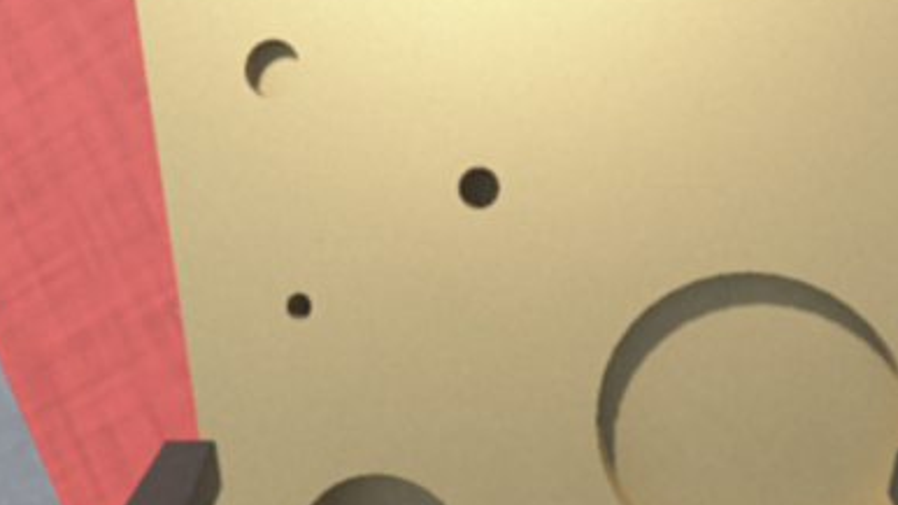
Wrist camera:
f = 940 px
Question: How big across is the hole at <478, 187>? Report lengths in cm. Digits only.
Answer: 0.8

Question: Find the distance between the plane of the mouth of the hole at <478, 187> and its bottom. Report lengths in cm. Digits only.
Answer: 1.5

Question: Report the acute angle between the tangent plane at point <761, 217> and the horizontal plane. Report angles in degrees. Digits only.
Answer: 0

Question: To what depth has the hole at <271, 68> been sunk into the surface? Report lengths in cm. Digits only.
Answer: 0.4

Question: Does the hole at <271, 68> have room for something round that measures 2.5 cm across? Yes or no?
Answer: no

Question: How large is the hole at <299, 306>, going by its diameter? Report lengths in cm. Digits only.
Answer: 0.5

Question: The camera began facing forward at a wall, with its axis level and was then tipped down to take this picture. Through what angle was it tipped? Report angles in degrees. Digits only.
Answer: 75

